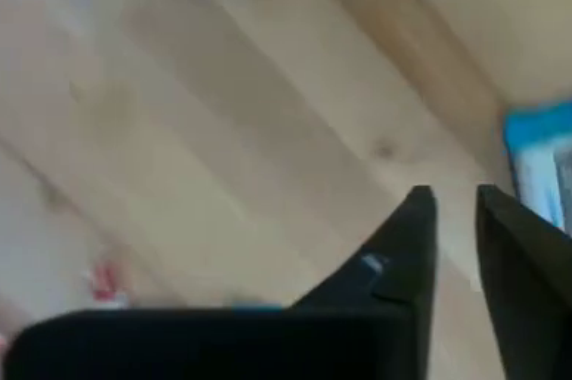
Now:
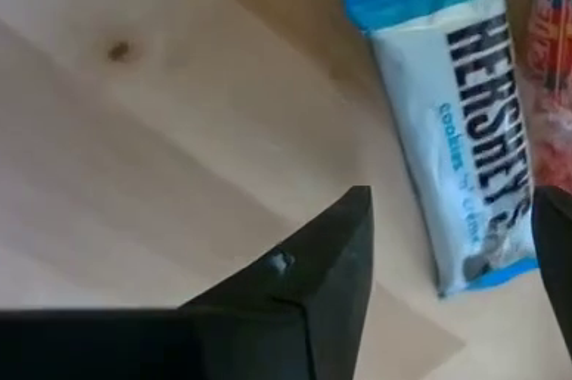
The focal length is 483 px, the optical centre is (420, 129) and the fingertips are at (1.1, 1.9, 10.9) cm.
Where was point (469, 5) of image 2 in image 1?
[566, 139]
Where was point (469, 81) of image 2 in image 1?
[564, 180]
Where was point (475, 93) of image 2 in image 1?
[567, 188]
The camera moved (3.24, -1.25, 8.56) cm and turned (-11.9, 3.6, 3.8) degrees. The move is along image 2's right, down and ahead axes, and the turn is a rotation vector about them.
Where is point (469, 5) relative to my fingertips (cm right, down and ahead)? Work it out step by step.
In image 1: (566, 139)
Lens distortion: small
Corrected for the turn = (566, 139) rotated by (11.9, -3.6, -3.8) degrees = (533, 30)
Parallax in x = 533 − 469 = 64 px
Pixels from centre = 533 − 420 = 113 px
Depth = (focal length × move right − pixels from centre × move ahead) / parallax = (483 × 3.24 − 113 × 8.56) / 64 = (1564.92 − 967.28) / 64 = 597.64 / 64 = 9.3 cm
Right of the camera = (x − centre x) × depth / focal length = (469 − 420) × 9.3 / 483 = 0.9 cm
Down from the camera = (y − centre y) × depth / focal length = (5 − 129) × 9.3 / 483 = -2.4 cm
Offset = (right, down, depth) − fingertips = (0.9, -2.4, 9.3) − (1.1, 1.9, 10.9) = (-0.2, -4.3, -1.6) cm
Between the fingers? no
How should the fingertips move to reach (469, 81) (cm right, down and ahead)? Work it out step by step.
In image 1: (564, 180)
Lens distortion: small
Corrected for the turn = (564, 180) rotated by (11.9, -3.6, -3.8) degrees = (531, 71)
Parallax in x = 531 − 469 = 62 px
Pixels from centre = 531 − 420 = 111 px
Depth = (focal length × move right − pixels from centre × move ahead) / parallax = (483 × 3.24 − 111 × 8.56) / 62 = (1564.92 − 950.16) / 62 = 614.76 / 62 = 9.9 cm
Right of the camera = (x − centre x) × depth / focal length = (469 − 420) × 9.9 / 483 = 1.0 cm
Down from the camera = (y − centre y) × depth / focal length = (81 − 129) × 9.9 / 483 = -1.0 cm
Offset = (right, down, depth) − fingertips = (1.0, -1.0, 9.9) − (1.1, 1.9, 10.9) = (-0.1, -2.9, -1.0) cm
Between the fingers? no
